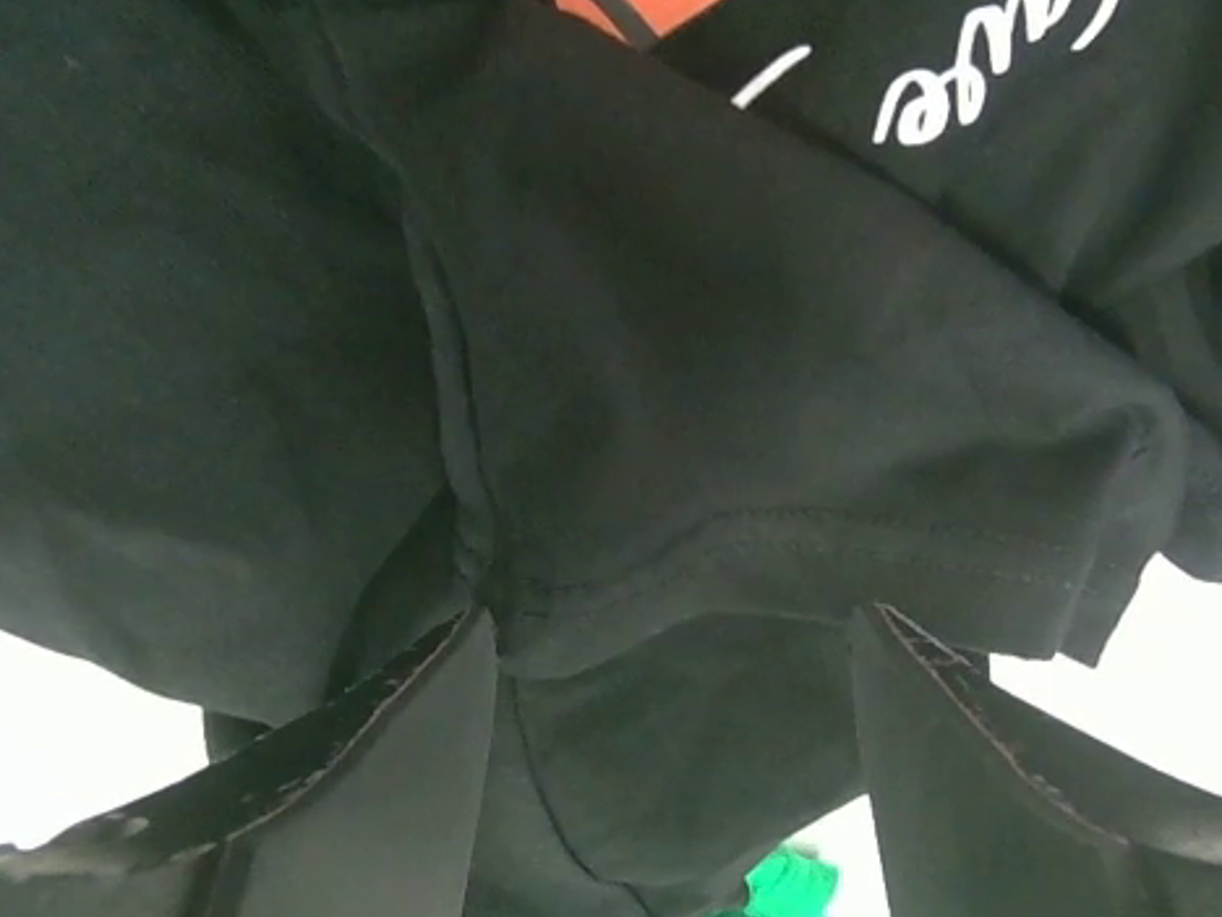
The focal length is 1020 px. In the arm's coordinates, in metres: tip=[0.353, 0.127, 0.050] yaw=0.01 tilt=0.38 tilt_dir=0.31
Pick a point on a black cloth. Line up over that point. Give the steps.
Black cloth: at (306, 296)
Going straight down, the gripper lands at: (637, 564)
Offset right in the image ≈ -0.038 m
Offset up in the image ≈ 0.045 m
Image right, in the arm's axes = (cos(yaw), sin(yaw)) = (cos(0.01), sin(0.01)) = (1.000, 0.010)
Image up, in the arm's axes = (-sin(yaw), cos(yaw)) = (-0.010, 1.000)
Move = offset right × image right + offset up × image up = -0.038 × (1.000, 0.010) + 0.045 × (-0.010, 1.000) = (-0.038, 0.045) m
Goal = tip + move = (0.353, 0.127) + (-0.038, 0.045) = (0.315, 0.172) m
Distance to move = √((-0.038)² + 0.045²) = 0.059 m
Lined up already (within 0.02 m)? 0.059 ≥ 0.02, so no
